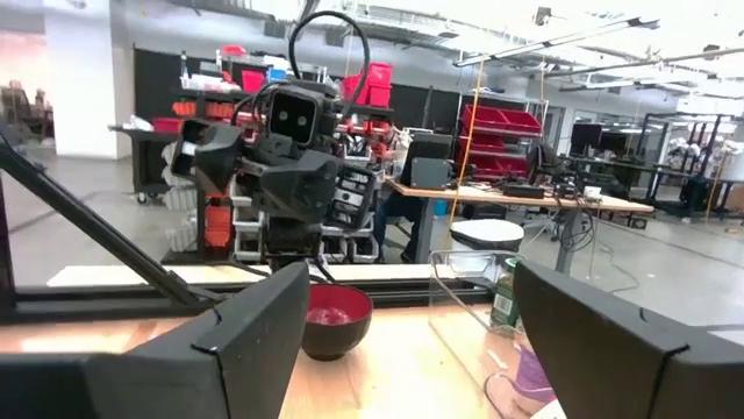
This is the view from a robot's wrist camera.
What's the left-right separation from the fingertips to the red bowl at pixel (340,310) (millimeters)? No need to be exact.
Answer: left by 58 mm
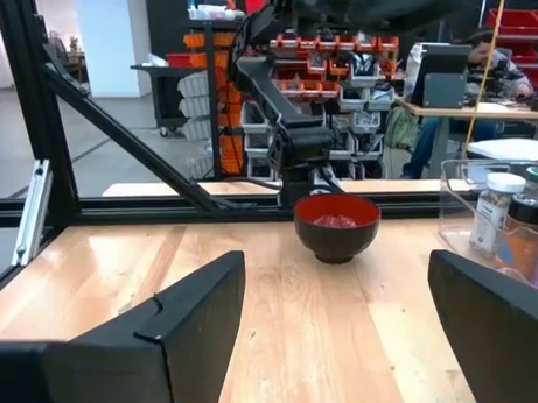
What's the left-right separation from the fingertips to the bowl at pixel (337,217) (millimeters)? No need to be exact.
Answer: right by 42 mm
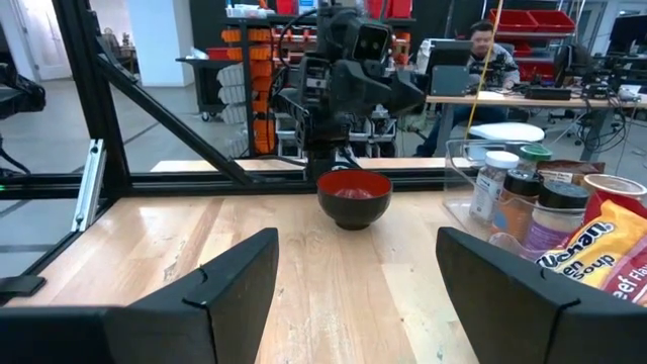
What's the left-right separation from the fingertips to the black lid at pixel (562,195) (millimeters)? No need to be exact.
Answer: right by 247 mm
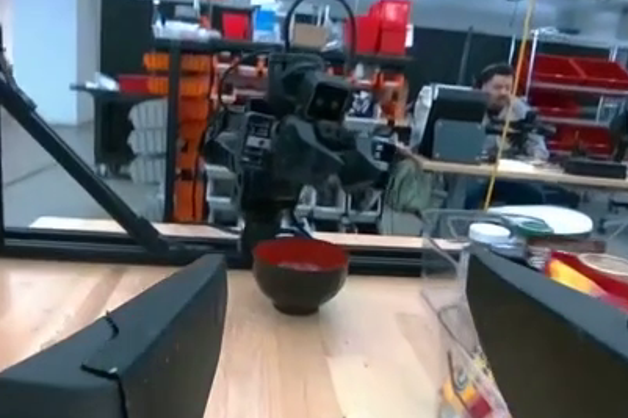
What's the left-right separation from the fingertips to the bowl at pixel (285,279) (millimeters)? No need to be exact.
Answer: left by 24 mm
